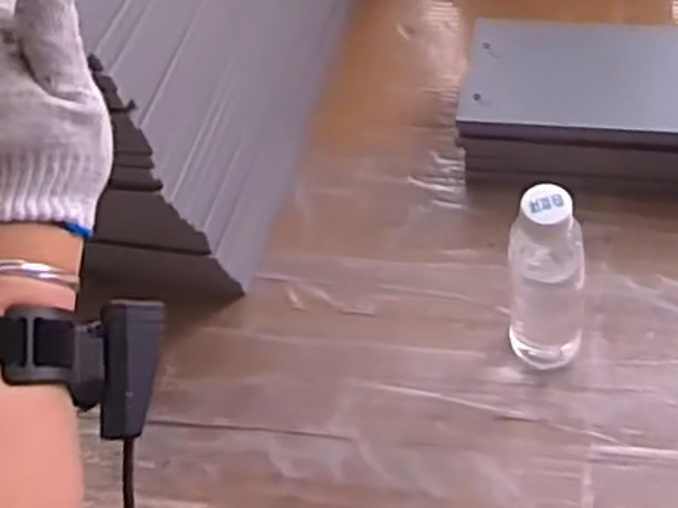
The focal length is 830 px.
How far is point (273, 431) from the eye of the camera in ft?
2.17

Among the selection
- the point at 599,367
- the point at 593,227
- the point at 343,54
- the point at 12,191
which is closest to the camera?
the point at 12,191

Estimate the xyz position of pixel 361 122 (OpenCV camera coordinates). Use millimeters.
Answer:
(25, -130, 833)

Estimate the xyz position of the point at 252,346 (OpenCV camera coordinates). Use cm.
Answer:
(-6.4, 7.3, 70.0)

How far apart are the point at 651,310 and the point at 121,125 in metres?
0.41

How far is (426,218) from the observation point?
75.0 centimetres

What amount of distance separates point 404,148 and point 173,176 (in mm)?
288

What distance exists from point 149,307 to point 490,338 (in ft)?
0.93

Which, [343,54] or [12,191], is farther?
[343,54]

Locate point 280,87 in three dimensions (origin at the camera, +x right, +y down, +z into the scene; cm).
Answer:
(-4.6, -14.5, 73.8)

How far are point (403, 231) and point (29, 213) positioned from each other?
0.37m

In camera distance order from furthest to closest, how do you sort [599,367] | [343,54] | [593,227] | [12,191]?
[343,54]
[593,227]
[599,367]
[12,191]

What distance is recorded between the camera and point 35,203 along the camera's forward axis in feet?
1.44

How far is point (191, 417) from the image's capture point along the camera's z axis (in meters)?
0.68

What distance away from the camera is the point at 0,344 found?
41.0 centimetres

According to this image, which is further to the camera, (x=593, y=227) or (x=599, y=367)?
(x=593, y=227)

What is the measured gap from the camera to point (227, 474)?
0.65m

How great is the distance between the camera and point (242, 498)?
637 mm

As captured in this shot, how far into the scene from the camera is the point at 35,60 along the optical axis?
42.8 centimetres

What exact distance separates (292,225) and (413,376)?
0.620 ft

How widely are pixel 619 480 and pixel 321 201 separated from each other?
1.191ft

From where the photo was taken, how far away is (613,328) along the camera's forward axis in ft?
2.09
